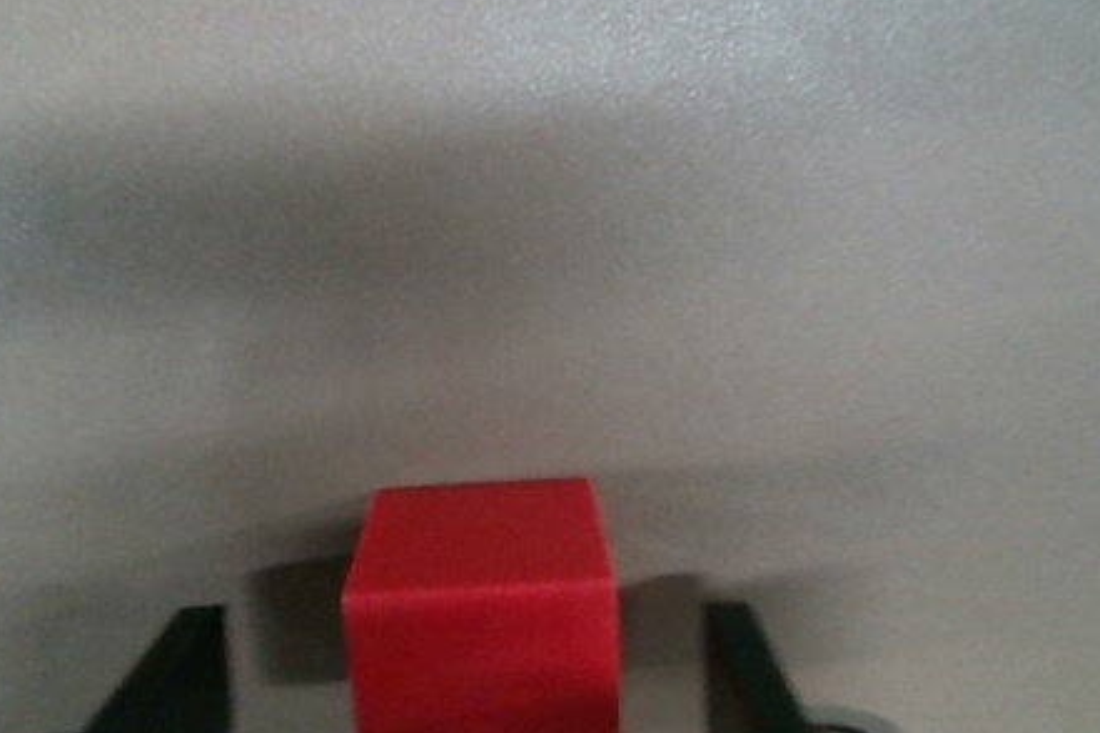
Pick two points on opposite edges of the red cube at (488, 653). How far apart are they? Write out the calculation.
Actual span: about 3.5 cm
Edges: (346, 663), (620, 645)
Span in pixels = sqrt((620 - 346)^2 + (663 - 645)^2) = 275 px
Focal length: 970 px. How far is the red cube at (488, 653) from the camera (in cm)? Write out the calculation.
Depth = focal length * actual span / span in pixels = 970 * 3.5 / 275 = 12.3 cm
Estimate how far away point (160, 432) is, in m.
0.15
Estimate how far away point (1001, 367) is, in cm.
15.1
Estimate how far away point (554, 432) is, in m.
0.15
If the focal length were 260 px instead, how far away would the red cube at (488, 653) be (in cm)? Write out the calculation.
Depth = focal length * actual span / span in pixels = 260 * 3.5 / 275 = 3.3 cm
